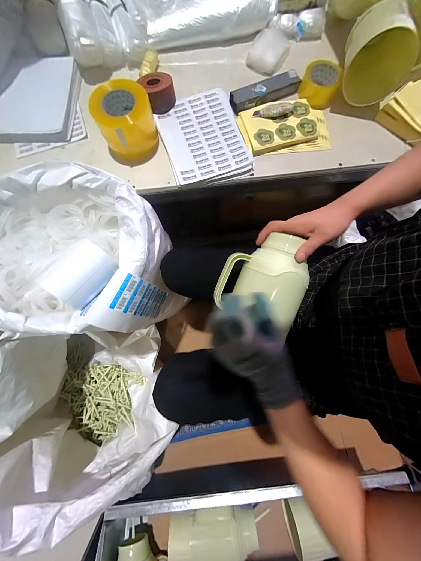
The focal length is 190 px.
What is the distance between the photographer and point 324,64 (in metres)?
0.523

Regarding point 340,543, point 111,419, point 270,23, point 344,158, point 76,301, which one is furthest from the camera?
point 111,419

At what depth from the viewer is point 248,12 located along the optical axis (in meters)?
0.559

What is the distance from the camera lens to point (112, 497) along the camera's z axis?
51.3cm

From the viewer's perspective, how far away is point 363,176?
56.6 cm

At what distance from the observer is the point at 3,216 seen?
402 millimetres

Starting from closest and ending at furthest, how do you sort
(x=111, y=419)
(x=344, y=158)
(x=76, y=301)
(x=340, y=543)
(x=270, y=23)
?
1. (x=340, y=543)
2. (x=76, y=301)
3. (x=344, y=158)
4. (x=270, y=23)
5. (x=111, y=419)

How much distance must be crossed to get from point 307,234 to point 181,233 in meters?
0.762

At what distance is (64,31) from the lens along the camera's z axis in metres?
0.543

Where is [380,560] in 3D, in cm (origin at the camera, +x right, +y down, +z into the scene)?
(18.4, 30.4, 20.8)

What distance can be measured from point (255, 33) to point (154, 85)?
392 mm

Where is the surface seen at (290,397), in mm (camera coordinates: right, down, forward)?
(113, 166, 270)

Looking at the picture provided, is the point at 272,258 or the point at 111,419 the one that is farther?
the point at 111,419

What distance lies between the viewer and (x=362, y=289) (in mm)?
264

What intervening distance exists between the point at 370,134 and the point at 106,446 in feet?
4.497

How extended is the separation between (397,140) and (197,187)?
22.18 inches

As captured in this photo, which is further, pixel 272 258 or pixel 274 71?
pixel 274 71

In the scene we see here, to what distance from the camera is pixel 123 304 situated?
36.0 centimetres

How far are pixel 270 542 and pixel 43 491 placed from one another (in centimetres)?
68.8

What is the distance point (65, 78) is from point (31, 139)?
0.237 metres

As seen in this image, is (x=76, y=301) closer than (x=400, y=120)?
Yes

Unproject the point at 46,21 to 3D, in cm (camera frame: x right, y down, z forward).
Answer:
(-49.9, -78.6, 58.0)

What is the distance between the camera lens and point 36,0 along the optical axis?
1.911 feet
